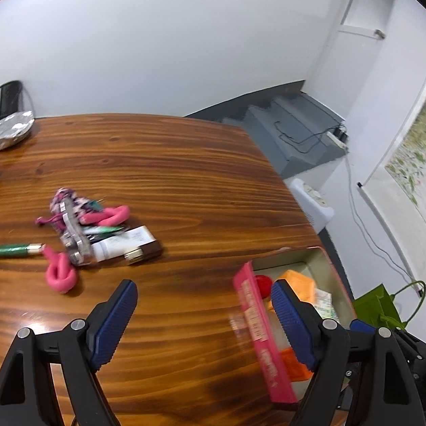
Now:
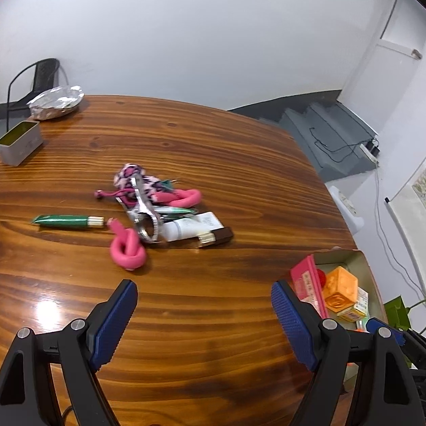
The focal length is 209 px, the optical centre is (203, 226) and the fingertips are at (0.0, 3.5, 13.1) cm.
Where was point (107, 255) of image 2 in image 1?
[45, 280]
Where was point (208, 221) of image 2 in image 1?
[138, 237]
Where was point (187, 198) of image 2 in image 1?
[115, 216]
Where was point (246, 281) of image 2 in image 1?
[179, 295]
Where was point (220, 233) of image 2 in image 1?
[149, 248]
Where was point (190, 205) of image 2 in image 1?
[119, 222]
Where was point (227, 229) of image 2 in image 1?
[155, 243]
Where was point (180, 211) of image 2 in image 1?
[109, 229]
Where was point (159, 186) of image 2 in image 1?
[88, 207]
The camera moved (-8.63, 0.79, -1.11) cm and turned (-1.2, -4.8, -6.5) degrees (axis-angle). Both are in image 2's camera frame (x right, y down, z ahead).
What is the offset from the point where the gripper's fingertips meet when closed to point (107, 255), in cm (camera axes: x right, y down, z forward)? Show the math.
In image 1: (45, 280)
Lens distortion: too large to triangulate
Depth by eye ≈ 27.3 cm
Right of the camera ≈ -13.7 cm
Down from the camera ≈ 4.2 cm
Offset = (right, down, depth) - fingertips = (-13.7, 4.2, 27.3) - (0.0, 3.5, 13.1) = (-13.7, 0.7, 14.2) cm
Would the fingertips close on that exact spot? no
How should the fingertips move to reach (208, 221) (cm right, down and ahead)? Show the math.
In image 1: (138, 237)
Lens distortion: small
With the camera's turn undone = (138, 237) rotated by (1.2, 4.8, 6.5) degrees = (156, 226)
Parallax in x = 156 - 208 = -52 px
Pixels from centre = 156 - 203 = -47 px
Depth = (focal length × move right - pixels from centre × move ahead) / parallax = (209 × (-8.63) - (-47) × (-1.11)) / (-52) = (-1803.67 - 52.17) / (-52) = -1855.84 / (-52) = 35.7 cm
Right of the camera ≈ 0.7 cm
Down from the camera ≈ -0.8 cm
Offset = (right, down, depth) - fingertips = (0.7, -0.8, 35.7) - (0.0, 3.5, 13.1) = (0.7, -4.3, 22.6) cm
Would the fingertips close on that exact spot? no
